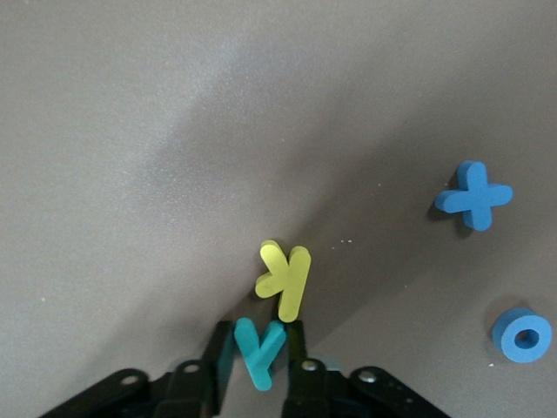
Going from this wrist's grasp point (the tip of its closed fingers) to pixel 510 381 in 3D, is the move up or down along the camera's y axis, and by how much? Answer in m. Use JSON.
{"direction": "down", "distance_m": 0.022}

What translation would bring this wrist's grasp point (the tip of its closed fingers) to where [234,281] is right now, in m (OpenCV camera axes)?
(-0.011, -0.031, -0.013)

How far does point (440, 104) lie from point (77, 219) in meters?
0.161

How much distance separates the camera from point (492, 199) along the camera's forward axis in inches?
5.60

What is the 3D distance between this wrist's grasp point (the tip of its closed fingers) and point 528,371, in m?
0.135

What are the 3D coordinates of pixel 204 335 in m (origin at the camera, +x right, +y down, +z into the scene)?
(-0.035, 0.057, 0.156)

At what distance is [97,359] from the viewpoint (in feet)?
0.512

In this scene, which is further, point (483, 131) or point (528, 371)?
point (528, 371)

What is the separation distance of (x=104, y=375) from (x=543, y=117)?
22.8 centimetres

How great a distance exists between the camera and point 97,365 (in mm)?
157

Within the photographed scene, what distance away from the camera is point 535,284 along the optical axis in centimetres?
15.8

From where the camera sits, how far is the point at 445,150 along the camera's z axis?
0.143 meters

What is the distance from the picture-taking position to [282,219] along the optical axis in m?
0.147

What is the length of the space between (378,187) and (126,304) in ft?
0.405

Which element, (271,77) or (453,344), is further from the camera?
(453,344)

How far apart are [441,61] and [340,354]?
0.137 m

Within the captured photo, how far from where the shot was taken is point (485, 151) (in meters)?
0.144

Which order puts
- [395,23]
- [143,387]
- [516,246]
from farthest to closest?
[516,246] → [395,23] → [143,387]

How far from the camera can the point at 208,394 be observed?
0.108 meters

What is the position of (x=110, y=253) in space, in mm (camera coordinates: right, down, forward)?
(-75, 18, 146)

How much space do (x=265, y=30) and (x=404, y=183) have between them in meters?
0.084

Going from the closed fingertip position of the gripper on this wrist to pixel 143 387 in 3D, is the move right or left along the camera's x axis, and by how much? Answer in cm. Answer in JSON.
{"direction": "left", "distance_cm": 3.4}

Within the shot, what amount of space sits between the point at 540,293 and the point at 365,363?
90 millimetres

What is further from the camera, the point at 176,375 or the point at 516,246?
the point at 516,246

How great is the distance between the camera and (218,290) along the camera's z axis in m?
0.152

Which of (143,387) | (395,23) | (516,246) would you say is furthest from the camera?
(516,246)

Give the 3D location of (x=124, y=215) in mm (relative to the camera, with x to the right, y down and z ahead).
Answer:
(-67, 1, 143)
